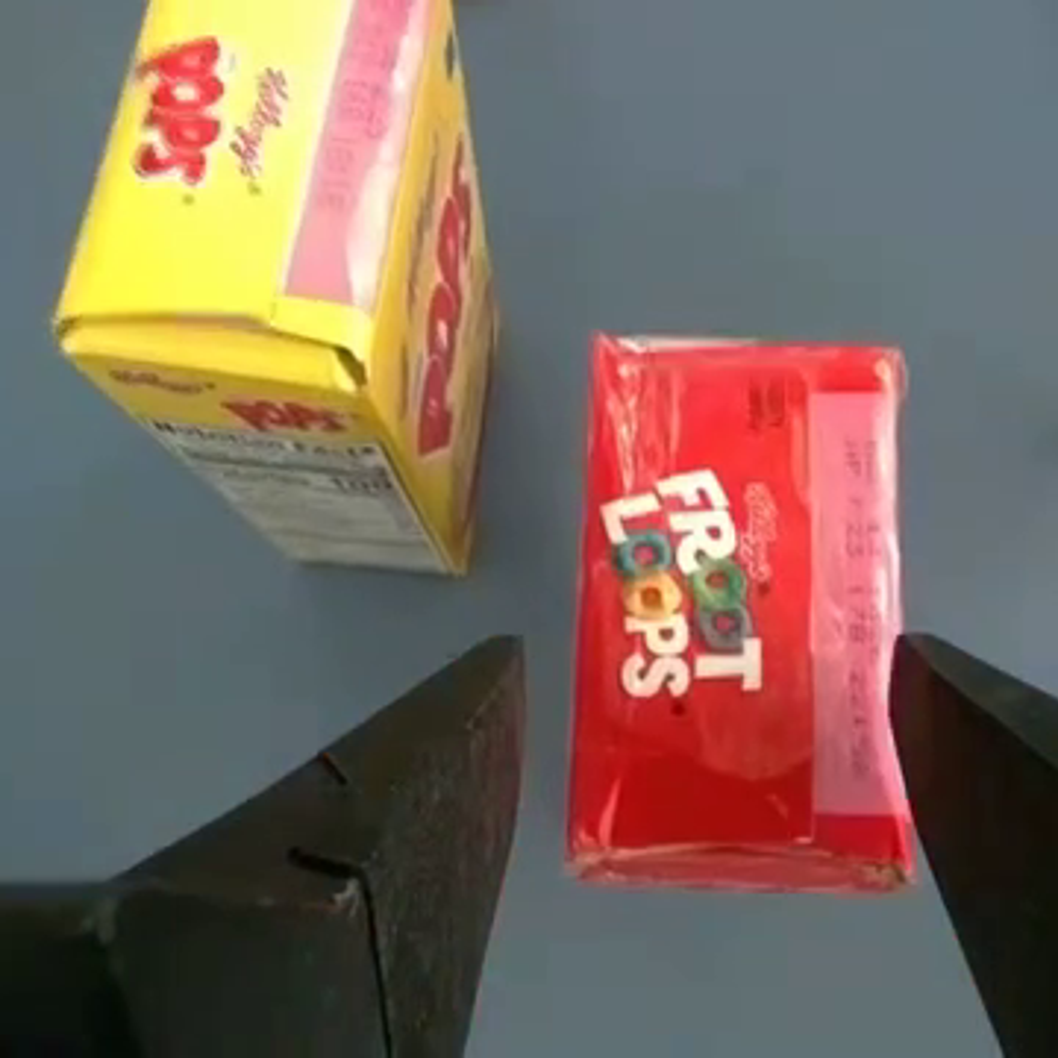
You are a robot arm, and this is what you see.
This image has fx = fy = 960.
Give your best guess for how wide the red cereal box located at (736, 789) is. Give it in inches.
around 1.5in

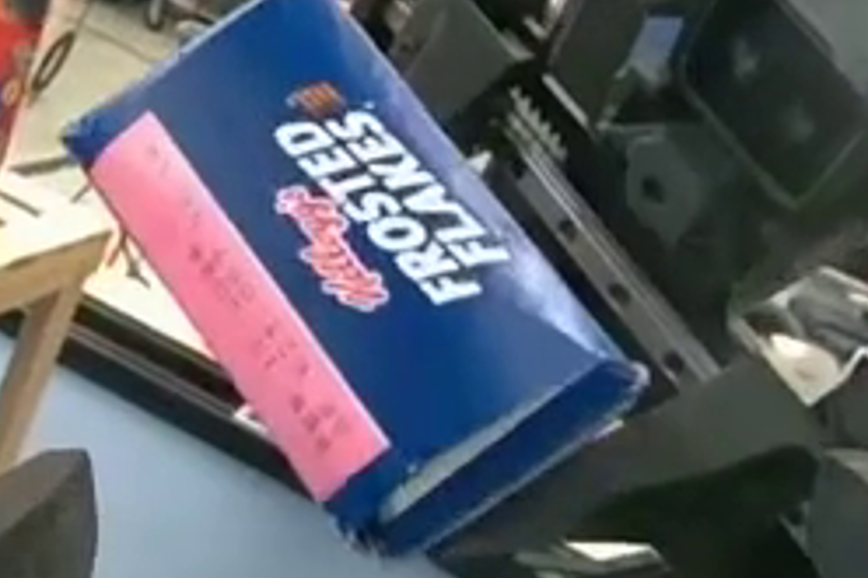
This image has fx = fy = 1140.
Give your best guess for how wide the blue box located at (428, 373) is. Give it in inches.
around 1.6in

